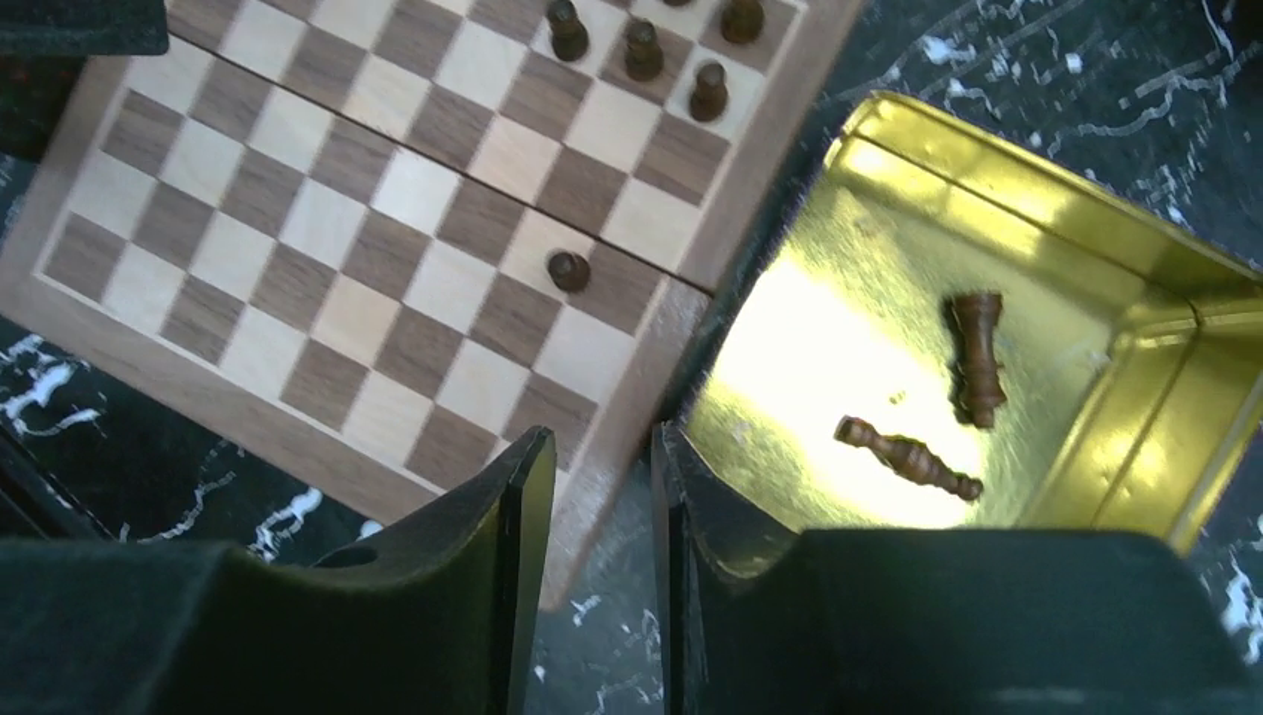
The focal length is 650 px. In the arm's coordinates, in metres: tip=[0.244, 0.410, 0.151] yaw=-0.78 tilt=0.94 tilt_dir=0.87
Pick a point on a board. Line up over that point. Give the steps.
Board: at (322, 178)
Where the gripper would land: (640, 426)
Gap right in the picture ≈ -0.132 m
Gap up in the picture ≈ 0.103 m
Picture right, in the arm's axes = (cos(yaw), sin(yaw)) = (cos(-0.78), sin(-0.78)) = (0.711, -0.703)
Picture up, in the arm's axes = (-sin(yaw), cos(yaw)) = (0.703, 0.711)
Move = gap right × picture right + gap up × picture up = -0.132 × (0.711, -0.703) + 0.103 × (0.703, 0.711) = (-0.021, 0.166) m
Target = tip + move = (0.244, 0.410) + (-0.021, 0.166) = (0.223, 0.576) m
Length of the move = √((-0.021)² + 0.166²) = 0.167 m
Lined up before moving (within 0.02 m)? 0.167 ≥ 0.02, so no
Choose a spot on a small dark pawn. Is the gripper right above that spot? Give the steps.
Small dark pawn: at (708, 100)
Where the gripper would land: (640, 426)
Gap right in the picture ≈ 0.028 m
Gap up in the picture ≈ 0.122 m
Picture right, in the arm's axes = (cos(yaw), sin(yaw)) = (cos(-0.78), sin(-0.78)) = (0.711, -0.703)
Picture up, in the arm's axes = (-sin(yaw), cos(yaw)) = (0.703, 0.711)
Move = gap right × picture right + gap up × picture up = 0.028 × (0.711, -0.703) + 0.122 × (0.703, 0.711) = (0.106, 0.067) m
Target = tip + move = (0.244, 0.410) + (0.106, 0.067) = (0.350, 0.477) m
Length of the move = √(0.106² + 0.067²) = 0.125 m
Lined up (within 0.02 m)? 0.125 ≥ 0.02, so no
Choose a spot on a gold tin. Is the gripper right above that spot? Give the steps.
Gold tin: at (945, 215)
Where the gripper would land: (640, 426)
Gap right in the picture ≈ 0.127 m
Gap up in the picture ≈ 0.086 m
Picture right, in the arm's axes = (cos(yaw), sin(yaw)) = (cos(-0.78), sin(-0.78)) = (0.711, -0.703)
Picture up, in the arm's axes = (-sin(yaw), cos(yaw)) = (0.703, 0.711)
Move = gap right × picture right + gap up × picture up = 0.127 × (0.711, -0.703) + 0.086 × (0.703, 0.711) = (0.151, -0.028) m
Target = tip + move = (0.244, 0.410) + (0.151, -0.028) = (0.395, 0.382) m
Length of the move = √(0.151² + (-0.028)²) = 0.154 m
Lined up (within 0.02 m)? 0.154 ≥ 0.02, so no
